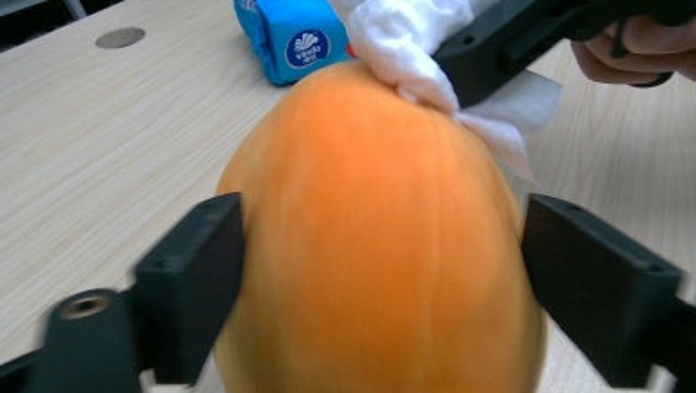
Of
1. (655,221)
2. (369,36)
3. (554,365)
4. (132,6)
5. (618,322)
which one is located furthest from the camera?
(132,6)

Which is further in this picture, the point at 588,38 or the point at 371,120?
the point at 588,38

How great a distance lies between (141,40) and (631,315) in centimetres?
46.1

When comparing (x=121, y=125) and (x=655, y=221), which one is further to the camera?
(x=121, y=125)

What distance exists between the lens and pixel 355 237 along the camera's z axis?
77 mm

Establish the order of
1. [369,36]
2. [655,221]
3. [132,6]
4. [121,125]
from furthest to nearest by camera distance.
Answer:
[132,6]
[121,125]
[655,221]
[369,36]

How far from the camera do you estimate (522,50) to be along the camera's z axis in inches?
4.11

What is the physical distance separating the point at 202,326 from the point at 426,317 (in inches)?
1.67

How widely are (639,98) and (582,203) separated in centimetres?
13.8

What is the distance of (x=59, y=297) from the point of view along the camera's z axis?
20.0 cm

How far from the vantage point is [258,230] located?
8.7 cm

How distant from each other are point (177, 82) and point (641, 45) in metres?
0.33

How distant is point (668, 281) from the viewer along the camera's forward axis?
0.06 meters

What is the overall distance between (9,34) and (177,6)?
5.818 feet

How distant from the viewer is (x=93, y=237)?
0.23 meters

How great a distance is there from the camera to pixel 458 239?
3.11 inches

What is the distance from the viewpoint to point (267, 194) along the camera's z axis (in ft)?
0.29

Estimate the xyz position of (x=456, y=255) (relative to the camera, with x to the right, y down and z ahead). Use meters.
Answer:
(0.022, 0.012, 0.078)

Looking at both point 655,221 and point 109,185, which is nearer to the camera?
point 655,221

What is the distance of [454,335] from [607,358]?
0.03 m

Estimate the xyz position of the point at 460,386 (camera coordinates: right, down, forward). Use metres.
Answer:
(0.023, 0.038, 0.078)

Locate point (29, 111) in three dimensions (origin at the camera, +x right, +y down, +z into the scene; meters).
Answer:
(-0.263, -0.071, 0.316)

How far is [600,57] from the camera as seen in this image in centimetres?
16.8
